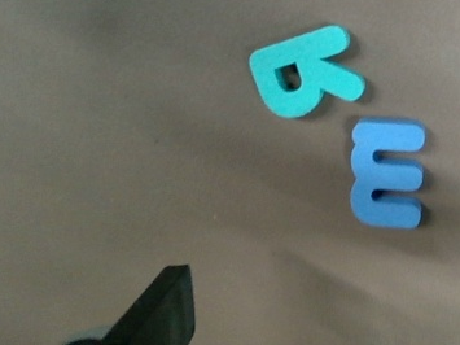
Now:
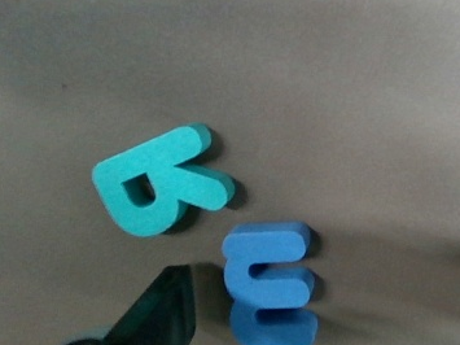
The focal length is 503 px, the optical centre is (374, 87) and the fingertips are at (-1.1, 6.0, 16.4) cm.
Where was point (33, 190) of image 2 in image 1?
[194, 69]
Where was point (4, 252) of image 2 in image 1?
[164, 121]
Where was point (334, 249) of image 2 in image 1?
[442, 146]
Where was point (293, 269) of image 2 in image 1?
[409, 159]
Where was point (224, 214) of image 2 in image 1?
[353, 106]
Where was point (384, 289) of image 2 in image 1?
out of view
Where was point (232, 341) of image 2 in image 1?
[350, 211]
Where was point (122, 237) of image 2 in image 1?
[266, 118]
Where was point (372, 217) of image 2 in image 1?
out of view
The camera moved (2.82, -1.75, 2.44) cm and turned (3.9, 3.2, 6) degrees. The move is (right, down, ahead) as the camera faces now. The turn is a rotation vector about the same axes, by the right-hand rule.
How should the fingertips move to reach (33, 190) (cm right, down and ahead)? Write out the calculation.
In image 1: (194, 69)
Lens distortion: small
With the camera's turn undone = (194, 69) rotated by (-3.9, -3.2, -6) degrees = (162, 124)
Parallax in x = 162 − 33 = 129 px
Pixels from centre = 162 − 374 = -212 px
Depth = (focal length × move right − pixels from centre × move ahead) ÷ parallax = (503 × 2.82 − (-212) × 2.44) ÷ 129 = (1418.46 − (-517.28)) ÷ 129 = 1935.74 ÷ 129 = 15.0 cm
Right of the camera = (x − centre x) × depth ÷ focal length = (33 − 374) × 15.0 ÷ 503 = -10.2 cm
Down from the camera = (y − centre y) × depth ÷ focal length = (190 − 87) × 15.0 ÷ 503 = 3.1 cm
Offset = (right, down, depth) − fingertips = (-10.2, 3.1, 15.0) − (-1.1, 6.0, 16.4) = (-9.1, -2.9, -1.4) cm
Would closing now pinch that exact spot? no
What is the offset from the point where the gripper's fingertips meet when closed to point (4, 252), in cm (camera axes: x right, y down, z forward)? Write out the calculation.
In image 1: (164, 121)
Lens distortion: small
With the camera's turn undone = (164, 121) rotated by (-3.9, -3.2, -6) degrees = (135, 181)
Parallax in x = 135 − 4 = 131 px
Pixels from centre = 135 − 374 = -239 px
Depth = (focal length × move right − pixels from centre × move ahead) ÷ parallax = (503 × 2.82 − (-239) × 2.44) ÷ 131 = (1418.46 − (-583.16)) ÷ 131 = 2001.62 ÷ 131 = 15.3 cm
Right of the camera ≈ -11.4 cm
Down from the camera ≈ 5.1 cm
Offset = (right, down, depth) − fingertips = (-11.4, 5.1, 15.3) − (-1.1, 6.0, 16.4) = (-10.3, -0.9, -1.1) cm
Would closing now pinch that exact spot? no
